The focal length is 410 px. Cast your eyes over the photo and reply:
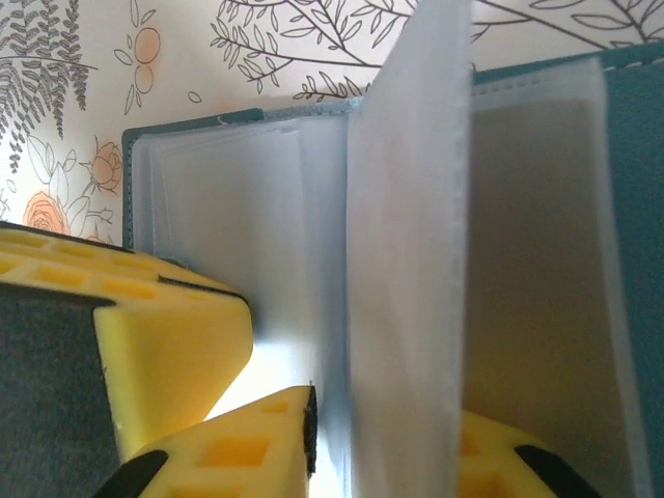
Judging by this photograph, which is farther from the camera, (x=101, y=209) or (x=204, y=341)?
(x=101, y=209)

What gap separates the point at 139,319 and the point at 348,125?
0.189 ft

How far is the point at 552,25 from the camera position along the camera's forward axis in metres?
0.07

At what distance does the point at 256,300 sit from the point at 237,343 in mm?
14

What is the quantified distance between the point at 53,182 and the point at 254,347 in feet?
0.40

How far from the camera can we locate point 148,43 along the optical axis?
4.97 inches

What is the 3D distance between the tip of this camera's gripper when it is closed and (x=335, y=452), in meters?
0.01

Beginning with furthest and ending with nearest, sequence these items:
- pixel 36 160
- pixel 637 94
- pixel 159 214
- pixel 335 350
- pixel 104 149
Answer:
pixel 36 160, pixel 104 149, pixel 159 214, pixel 335 350, pixel 637 94

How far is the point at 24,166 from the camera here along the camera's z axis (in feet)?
0.58

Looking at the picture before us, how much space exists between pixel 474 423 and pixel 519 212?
3.9 cm

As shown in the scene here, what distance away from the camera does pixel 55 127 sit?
15.9 cm

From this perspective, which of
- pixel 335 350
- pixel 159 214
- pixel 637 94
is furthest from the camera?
pixel 159 214

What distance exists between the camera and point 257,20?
0.340 feet

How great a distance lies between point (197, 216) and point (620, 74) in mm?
99

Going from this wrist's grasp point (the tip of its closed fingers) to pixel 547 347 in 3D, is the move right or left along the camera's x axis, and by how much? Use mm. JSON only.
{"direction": "right", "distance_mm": 38}

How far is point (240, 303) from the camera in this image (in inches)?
3.70

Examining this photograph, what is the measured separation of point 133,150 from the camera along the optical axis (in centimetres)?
13.0

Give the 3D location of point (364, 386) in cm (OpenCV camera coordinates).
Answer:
(0.6, 2.9, 8.6)

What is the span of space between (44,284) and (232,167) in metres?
0.05

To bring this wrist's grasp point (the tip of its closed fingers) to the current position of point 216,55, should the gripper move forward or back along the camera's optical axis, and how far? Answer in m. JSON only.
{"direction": "forward", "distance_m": 0.019}

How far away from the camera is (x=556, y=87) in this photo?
0.230 ft

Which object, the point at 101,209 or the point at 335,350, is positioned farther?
the point at 101,209

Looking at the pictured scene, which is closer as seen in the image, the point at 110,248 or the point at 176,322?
the point at 176,322

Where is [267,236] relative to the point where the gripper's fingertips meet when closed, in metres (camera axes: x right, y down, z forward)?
(-0.018, -0.039, 0.007)

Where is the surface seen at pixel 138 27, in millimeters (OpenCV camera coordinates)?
(-63, -71, 128)

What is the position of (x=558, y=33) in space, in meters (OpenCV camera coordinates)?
(0.039, -0.038, 0.070)

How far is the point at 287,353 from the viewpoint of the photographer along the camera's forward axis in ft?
0.33
